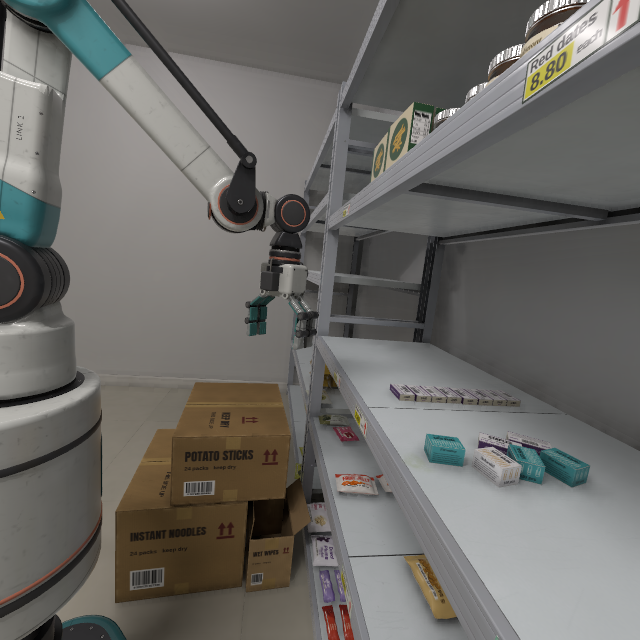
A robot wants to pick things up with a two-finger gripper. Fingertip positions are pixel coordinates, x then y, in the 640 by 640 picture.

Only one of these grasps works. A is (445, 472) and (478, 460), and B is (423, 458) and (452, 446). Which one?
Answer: B

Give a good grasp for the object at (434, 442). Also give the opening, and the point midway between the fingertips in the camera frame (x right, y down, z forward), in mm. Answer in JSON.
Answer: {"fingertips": [[425, 460], [466, 455]], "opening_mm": 80, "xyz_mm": [204, 222, 526]}

